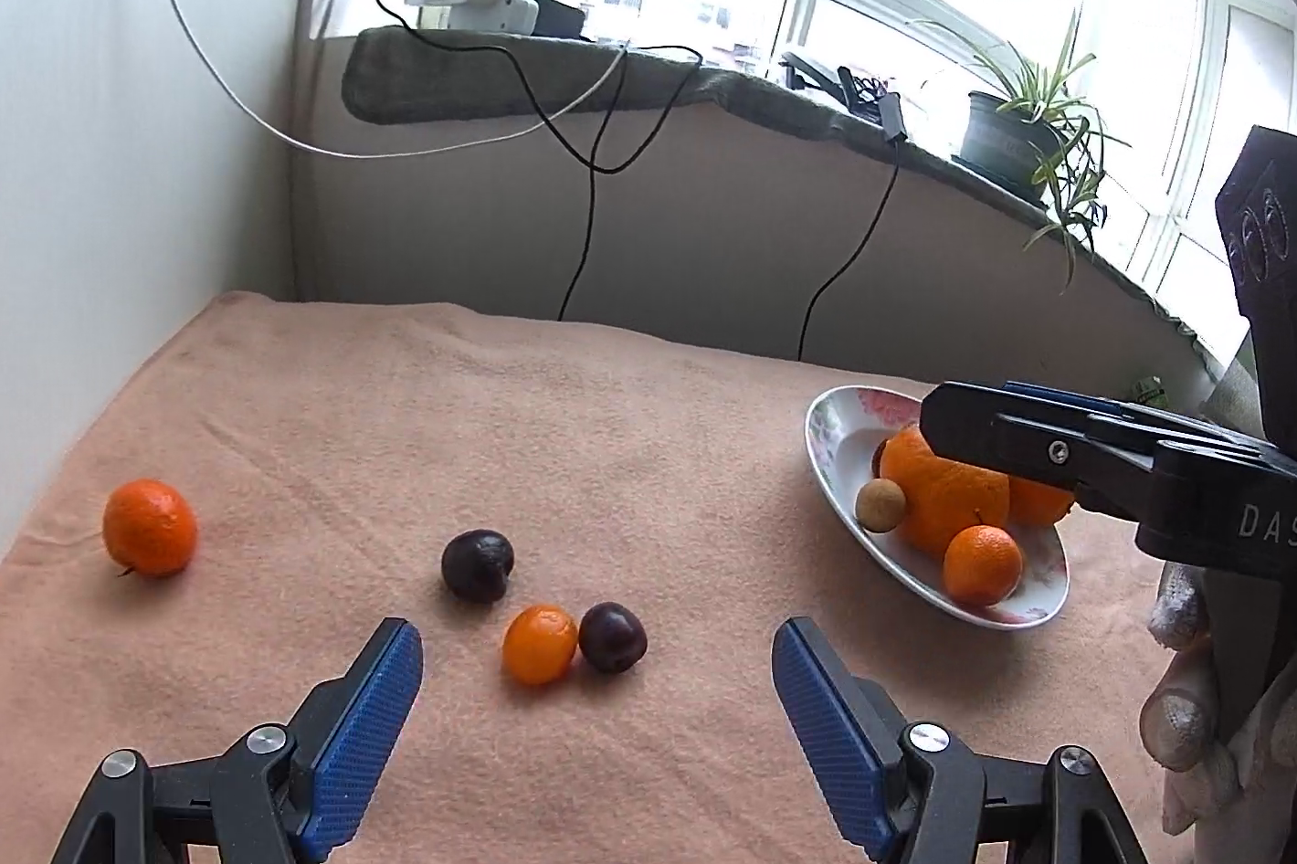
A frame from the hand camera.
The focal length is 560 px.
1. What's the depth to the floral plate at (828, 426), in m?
About 0.283 m.
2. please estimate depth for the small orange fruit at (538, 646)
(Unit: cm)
I'd estimate 17.3 cm.
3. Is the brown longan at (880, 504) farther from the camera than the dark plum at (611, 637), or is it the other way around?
The brown longan is further.
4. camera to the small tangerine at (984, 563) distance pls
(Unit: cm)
It's about 19.1 cm away.
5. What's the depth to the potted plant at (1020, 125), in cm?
Somewhere near 40.7 cm.
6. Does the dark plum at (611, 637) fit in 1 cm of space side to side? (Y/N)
N
